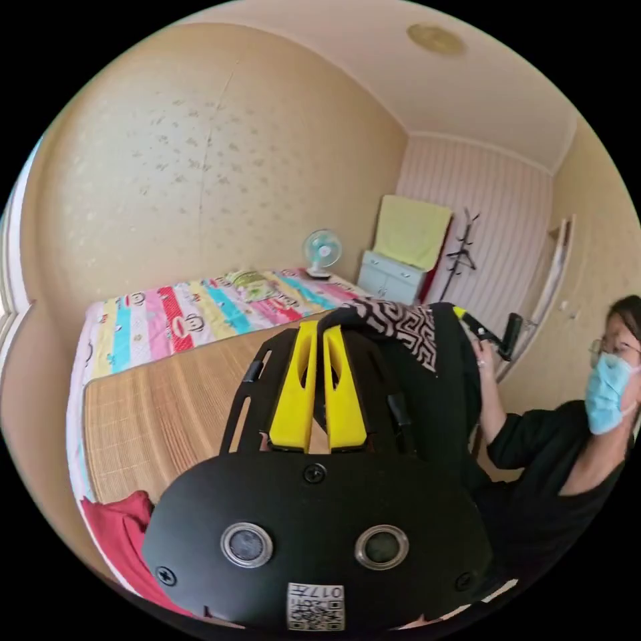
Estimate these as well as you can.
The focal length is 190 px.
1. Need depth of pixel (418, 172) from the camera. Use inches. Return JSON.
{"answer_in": 84.5}
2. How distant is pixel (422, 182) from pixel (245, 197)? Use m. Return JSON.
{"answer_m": 2.619}
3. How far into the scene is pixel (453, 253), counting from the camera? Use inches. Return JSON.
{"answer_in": 85.9}
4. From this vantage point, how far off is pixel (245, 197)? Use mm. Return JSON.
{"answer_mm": 1366}
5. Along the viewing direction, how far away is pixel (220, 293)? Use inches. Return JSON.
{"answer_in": 52.3}
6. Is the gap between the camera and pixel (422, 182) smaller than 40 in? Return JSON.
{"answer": false}
